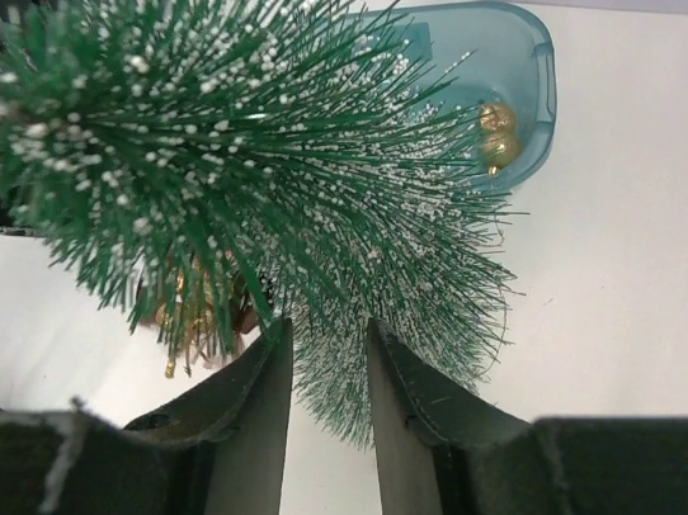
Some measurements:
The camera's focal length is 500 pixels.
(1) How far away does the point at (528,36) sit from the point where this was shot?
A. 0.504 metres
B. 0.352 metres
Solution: A
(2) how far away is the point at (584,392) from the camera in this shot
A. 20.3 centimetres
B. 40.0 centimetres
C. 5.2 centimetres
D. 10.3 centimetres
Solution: B
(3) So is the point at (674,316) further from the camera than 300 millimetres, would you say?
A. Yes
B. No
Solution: A
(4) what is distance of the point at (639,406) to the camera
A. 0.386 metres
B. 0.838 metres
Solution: A
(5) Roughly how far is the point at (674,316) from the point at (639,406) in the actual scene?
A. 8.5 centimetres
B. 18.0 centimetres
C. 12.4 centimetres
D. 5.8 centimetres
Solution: A
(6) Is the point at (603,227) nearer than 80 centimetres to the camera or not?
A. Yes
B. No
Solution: A
